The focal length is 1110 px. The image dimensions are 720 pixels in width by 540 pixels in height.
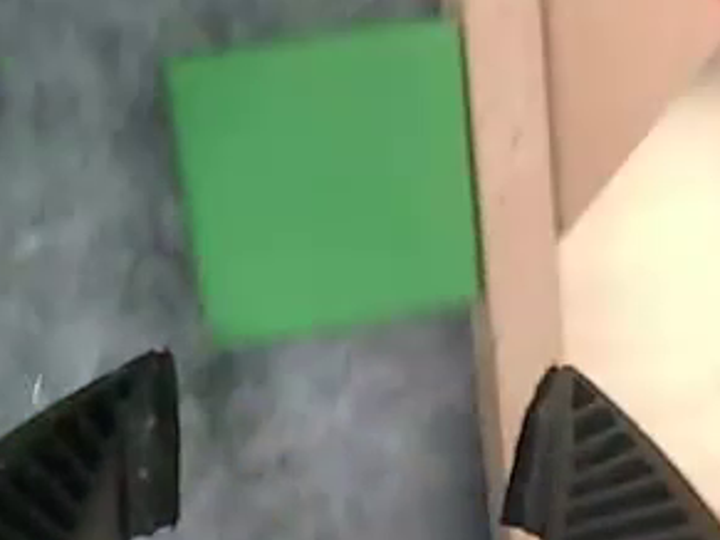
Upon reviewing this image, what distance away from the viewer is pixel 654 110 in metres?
0.146

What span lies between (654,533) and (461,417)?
0.197ft

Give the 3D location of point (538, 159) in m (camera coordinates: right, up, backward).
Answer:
(0.022, 0.014, -0.141)

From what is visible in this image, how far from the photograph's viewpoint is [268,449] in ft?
0.509

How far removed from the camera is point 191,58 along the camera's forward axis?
131 mm

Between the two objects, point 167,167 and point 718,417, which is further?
point 718,417

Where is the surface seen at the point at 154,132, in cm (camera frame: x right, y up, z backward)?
(-2.6, 1.7, -13.9)

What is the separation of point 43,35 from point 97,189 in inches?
0.80

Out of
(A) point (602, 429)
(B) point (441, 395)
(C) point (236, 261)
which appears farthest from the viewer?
(B) point (441, 395)

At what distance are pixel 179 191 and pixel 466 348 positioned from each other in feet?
0.152

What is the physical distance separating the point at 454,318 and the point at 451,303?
12 millimetres

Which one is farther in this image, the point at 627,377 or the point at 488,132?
the point at 627,377

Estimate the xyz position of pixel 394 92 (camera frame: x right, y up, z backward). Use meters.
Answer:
(0.004, 0.021, -0.134)

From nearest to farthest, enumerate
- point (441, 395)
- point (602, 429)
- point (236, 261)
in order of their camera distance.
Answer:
point (602, 429) → point (236, 261) → point (441, 395)

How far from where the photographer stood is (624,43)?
0.142m

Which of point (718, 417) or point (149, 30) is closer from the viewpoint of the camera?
point (149, 30)

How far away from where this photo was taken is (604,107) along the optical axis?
144 mm

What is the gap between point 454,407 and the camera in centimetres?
16.0

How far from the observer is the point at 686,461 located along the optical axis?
16.8cm

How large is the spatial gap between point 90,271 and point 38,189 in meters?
0.013

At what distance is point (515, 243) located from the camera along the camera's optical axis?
0.473ft

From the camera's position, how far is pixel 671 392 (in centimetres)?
16.3
